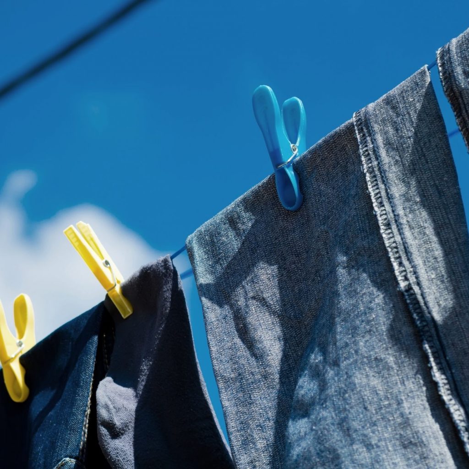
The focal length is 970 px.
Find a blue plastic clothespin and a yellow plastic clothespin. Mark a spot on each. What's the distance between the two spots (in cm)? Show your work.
Blue plastic clothespin: pixel (282, 140), depth ≈ 56.4 cm
Yellow plastic clothespin: pixel (99, 264), depth ≈ 65.1 cm
Difference across the image ≈ 14.0 cm
Depth difference = 65.1 - 56.4 = 8.7 cm
Straight-line distance = √(difference across the image² + depth difference²) = √(14.0² + 8.7²) = 16.5 cm
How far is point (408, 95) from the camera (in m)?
0.505
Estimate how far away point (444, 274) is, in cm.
46.6
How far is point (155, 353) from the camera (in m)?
0.599
